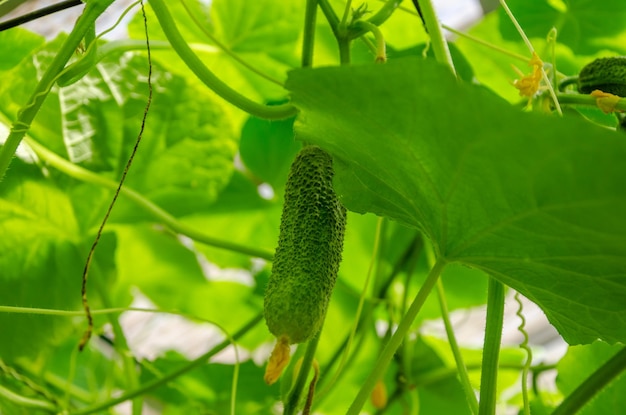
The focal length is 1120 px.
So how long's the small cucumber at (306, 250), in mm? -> 95 mm
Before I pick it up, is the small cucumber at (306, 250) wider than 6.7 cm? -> No
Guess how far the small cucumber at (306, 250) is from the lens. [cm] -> 54.0 cm
